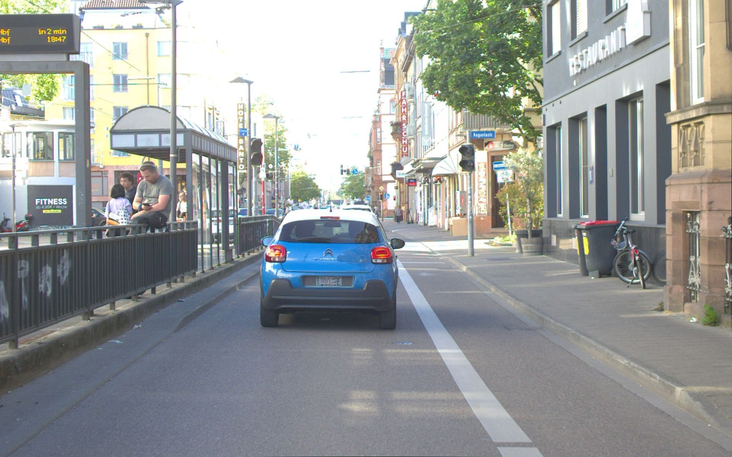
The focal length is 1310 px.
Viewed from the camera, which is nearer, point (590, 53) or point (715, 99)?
point (715, 99)

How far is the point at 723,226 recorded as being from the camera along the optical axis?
50.1ft

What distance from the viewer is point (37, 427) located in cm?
877

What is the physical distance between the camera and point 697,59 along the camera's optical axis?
55.5 feet

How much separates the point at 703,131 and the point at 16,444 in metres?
10.9

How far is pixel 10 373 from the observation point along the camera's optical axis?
389 inches

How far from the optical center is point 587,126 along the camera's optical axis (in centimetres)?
3038

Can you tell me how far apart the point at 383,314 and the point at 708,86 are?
5186mm

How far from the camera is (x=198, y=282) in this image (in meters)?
20.2

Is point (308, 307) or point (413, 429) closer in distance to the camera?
point (413, 429)

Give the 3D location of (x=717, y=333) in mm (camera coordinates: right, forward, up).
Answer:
(3909, 14415, -1208)

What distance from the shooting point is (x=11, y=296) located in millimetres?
10393

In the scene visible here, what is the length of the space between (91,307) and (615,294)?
902cm

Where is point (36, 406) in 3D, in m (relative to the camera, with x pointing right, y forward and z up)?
(-2.41, 9.63, -1.34)

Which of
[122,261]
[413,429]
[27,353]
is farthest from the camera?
[122,261]

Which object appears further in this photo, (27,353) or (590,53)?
(590,53)

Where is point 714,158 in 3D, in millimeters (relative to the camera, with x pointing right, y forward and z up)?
(4260, 15875, 794)

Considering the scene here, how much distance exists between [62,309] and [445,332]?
525cm

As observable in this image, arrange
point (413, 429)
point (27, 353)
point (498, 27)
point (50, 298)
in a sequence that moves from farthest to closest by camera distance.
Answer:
1. point (498, 27)
2. point (50, 298)
3. point (27, 353)
4. point (413, 429)

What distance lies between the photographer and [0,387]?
9568mm

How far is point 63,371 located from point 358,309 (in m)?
5.37

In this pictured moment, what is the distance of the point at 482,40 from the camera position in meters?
43.0

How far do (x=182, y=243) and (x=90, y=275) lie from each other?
6384 mm
